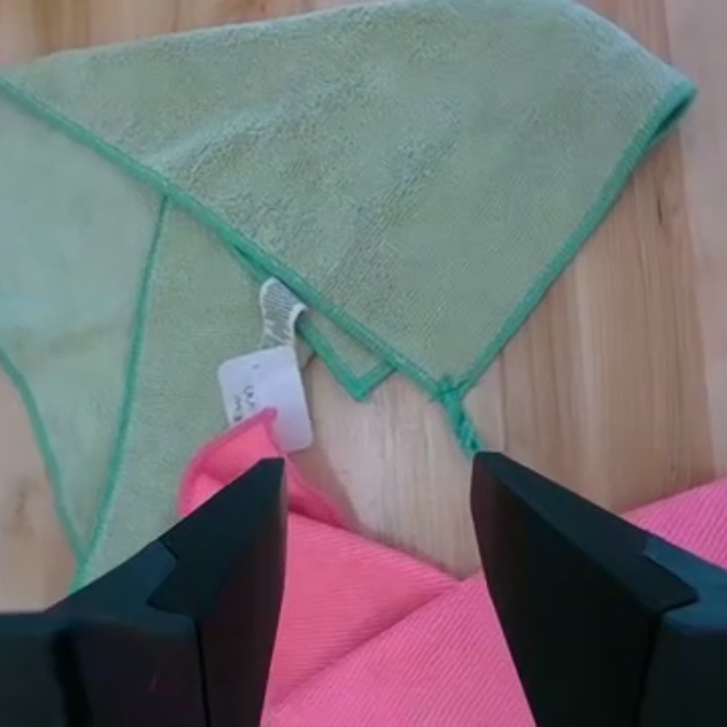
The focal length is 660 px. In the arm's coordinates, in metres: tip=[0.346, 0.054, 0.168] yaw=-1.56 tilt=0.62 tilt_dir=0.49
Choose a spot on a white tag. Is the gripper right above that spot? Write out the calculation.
White tag: pixel (261, 384)
Spot straight below the gripper: (472, 493)
Gap right in the picture ≈ -0.089 m
Gap up in the picture ≈ 0.049 m
Picture right, in the arm's axes = (cos(yaw), sin(yaw)) = (cos(-1.56), sin(-1.56)) = (0.011, -1.000)
Picture up, in the arm's axes = (-sin(yaw), cos(yaw)) = (1.000, 0.011)
Move = gap right * picture right + gap up * picture up = -0.089 * (0.011, -1.000) + 0.049 * (1.000, 0.011) = (0.048, 0.090) m
New position = tip + move = (0.346, 0.054) + (0.048, 0.090) = (0.394, 0.144) m
Distance to move = sqrt(0.048^2 + 0.090^2) = 0.102 m
Lined up (within 0.02 m)? 0.102 >= 0.02, so no
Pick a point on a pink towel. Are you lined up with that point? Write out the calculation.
Pink towel: pixel (392, 657)
Spot straight below the gripper: (472, 493)
Gap right in the picture ≈ -0.035 m
Gap up in the picture ≈ -0.066 m
Picture right, in the arm's axes = (cos(yaw), sin(yaw)) = (cos(-1.56), sin(-1.56)) = (0.011, -1.000)
Picture up, in the arm's axes = (-sin(yaw), cos(yaw)) = (1.000, 0.011)
Move = gap right * picture right + gap up * picture up = -0.035 * (0.011, -1.000) + (-0.066) * (1.000, 0.011) = (-0.066, 0.034) m
New position = tip + move = (0.346, 0.054) + (-0.066, 0.034) = (0.280, 0.088) m
Distance to move = sqrt((-0.066)^2 + 0.034^2) = 0.074 m
Lined up (within 0.02 m)? 0.074 >= 0.02, so no
